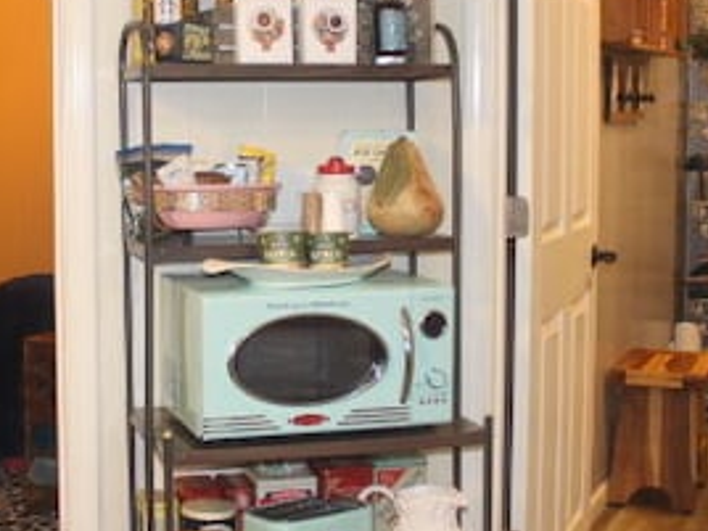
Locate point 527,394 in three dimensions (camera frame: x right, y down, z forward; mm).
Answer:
(377, 284, 3268)

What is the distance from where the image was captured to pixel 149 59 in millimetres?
2579

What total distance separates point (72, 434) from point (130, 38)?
0.80 metres

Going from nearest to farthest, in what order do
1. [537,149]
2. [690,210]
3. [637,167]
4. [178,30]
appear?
1. [178,30]
2. [537,149]
3. [637,167]
4. [690,210]

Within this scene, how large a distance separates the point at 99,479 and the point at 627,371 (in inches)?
95.5

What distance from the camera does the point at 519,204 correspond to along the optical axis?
319 cm

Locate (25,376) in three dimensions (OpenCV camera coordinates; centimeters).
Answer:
(-107, 36, 467)

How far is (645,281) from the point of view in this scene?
5.72 metres

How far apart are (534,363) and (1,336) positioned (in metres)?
2.56

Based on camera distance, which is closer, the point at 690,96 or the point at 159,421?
the point at 159,421

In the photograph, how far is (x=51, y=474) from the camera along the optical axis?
4.66 m

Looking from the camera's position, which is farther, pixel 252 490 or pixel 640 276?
pixel 640 276

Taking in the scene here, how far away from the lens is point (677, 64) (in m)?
6.30

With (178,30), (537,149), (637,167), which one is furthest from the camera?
(637,167)

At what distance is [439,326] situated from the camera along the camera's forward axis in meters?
2.63

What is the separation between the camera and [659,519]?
190 inches

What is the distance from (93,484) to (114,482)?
0.05m

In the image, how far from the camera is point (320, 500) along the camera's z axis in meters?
2.74

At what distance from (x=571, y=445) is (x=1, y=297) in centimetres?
237

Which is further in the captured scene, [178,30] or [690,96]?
[690,96]

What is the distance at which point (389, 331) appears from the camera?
8.51 feet

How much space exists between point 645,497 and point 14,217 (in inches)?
126

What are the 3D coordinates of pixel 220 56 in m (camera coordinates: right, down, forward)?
(-0.24, -0.38, 2.62)
